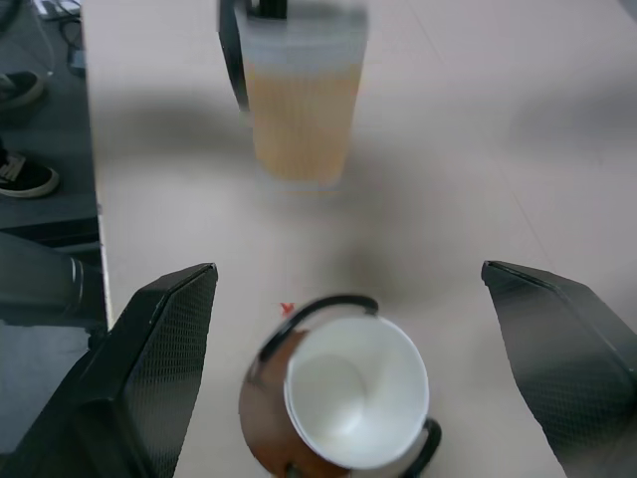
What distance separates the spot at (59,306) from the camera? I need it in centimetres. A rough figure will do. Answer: 44 centimetres.
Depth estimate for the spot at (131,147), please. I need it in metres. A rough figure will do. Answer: 0.34 metres.
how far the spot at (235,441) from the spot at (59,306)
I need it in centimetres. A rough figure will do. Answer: 31 centimetres.
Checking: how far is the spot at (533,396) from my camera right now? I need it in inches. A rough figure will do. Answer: 3 inches.
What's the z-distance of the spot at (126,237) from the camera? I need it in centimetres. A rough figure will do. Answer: 31 centimetres.
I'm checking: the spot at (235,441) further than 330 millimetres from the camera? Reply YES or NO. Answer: NO.
